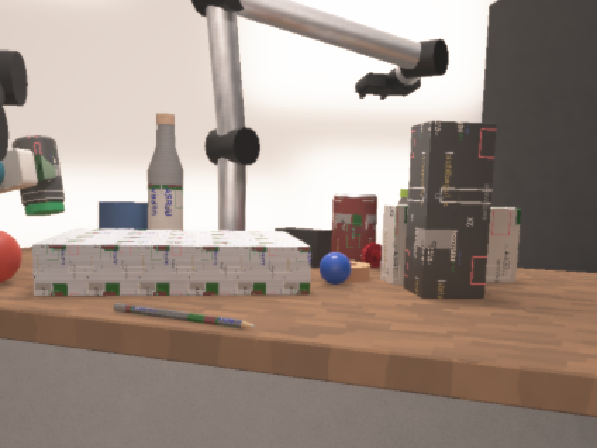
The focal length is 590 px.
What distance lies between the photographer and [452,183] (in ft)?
2.104

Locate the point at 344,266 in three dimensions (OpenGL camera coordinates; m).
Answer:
(0.056, -0.052, -0.710)

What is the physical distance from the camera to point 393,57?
41.39 inches

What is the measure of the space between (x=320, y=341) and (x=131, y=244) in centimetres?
26.3

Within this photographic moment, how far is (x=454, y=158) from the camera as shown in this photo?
0.639 m

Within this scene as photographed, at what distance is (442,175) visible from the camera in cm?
63.9

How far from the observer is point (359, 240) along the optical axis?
932mm

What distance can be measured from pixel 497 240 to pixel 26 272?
0.610m

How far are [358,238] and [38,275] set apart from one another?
19.16 inches

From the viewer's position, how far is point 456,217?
25.38 inches

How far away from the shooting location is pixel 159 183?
98.3 centimetres

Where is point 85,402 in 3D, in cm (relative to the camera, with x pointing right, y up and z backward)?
(-74.1, -62.1, -203.8)

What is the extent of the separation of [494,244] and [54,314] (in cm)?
53.5

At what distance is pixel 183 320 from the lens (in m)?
0.512
